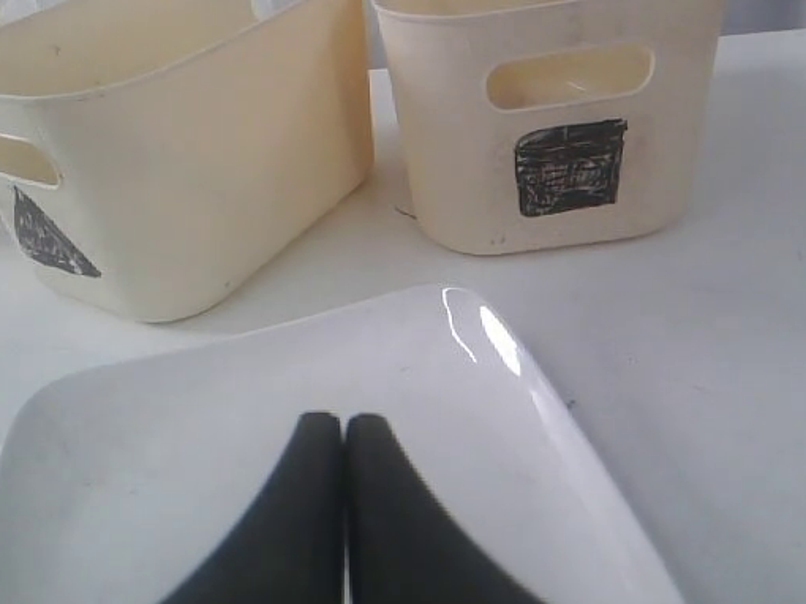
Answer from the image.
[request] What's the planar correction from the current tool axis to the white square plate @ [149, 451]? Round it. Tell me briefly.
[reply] Go 9cm left and 14cm down.
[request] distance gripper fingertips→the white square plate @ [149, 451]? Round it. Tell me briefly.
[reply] The white square plate @ [149, 451] lies roughly 27cm from the fingertips.
